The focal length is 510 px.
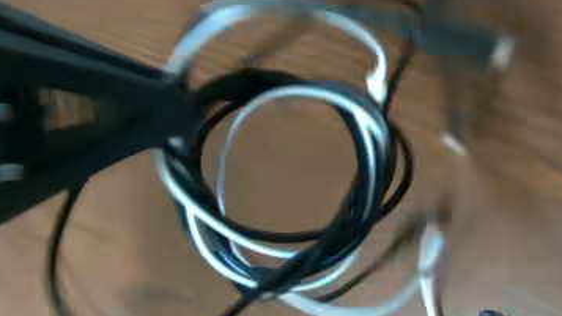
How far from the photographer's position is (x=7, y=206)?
0.558ft

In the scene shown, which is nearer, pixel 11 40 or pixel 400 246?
pixel 11 40

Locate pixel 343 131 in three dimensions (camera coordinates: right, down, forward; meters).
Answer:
(0.048, -0.020, 0.386)

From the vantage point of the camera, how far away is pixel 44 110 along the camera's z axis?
172mm

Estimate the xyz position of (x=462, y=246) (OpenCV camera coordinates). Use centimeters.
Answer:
(11.3, 5.5, 30.7)

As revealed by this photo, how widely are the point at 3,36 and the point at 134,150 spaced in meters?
0.052

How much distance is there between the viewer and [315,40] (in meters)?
0.429

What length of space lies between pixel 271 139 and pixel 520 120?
201 millimetres

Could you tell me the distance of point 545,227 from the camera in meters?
0.279

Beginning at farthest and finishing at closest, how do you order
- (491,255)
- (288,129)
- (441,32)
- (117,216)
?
(117,216) > (288,129) > (441,32) > (491,255)

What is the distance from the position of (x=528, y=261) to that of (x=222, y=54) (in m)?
0.337

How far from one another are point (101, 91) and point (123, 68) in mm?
16

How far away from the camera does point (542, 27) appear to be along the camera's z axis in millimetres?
308

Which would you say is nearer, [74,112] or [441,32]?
[74,112]

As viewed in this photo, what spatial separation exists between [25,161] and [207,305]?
0.293m

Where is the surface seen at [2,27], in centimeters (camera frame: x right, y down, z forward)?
(-8.9, -4.2, 17.4)

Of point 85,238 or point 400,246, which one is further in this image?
point 85,238

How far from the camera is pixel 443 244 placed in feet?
1.033

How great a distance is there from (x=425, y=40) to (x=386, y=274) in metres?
0.167

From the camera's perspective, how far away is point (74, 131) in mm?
177

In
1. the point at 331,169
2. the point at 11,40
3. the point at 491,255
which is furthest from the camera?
the point at 331,169

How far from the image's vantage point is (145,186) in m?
0.530

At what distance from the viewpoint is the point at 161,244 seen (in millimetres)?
492
